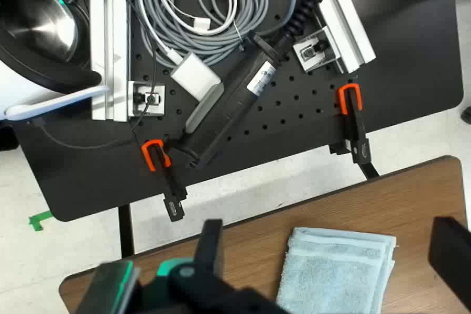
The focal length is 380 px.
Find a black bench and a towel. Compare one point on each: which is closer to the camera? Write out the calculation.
Black bench: at (286, 130), depth ≈ 53.3 cm
Towel: at (333, 275), depth ≈ 60.2 cm
Depths: 53.3 < 60.2
Closer to the camera: black bench
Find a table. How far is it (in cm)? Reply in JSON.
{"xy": [416, 193], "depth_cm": 59.8}
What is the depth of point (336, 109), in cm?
52.8
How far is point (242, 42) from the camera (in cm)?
47.5
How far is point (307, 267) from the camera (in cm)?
59.0
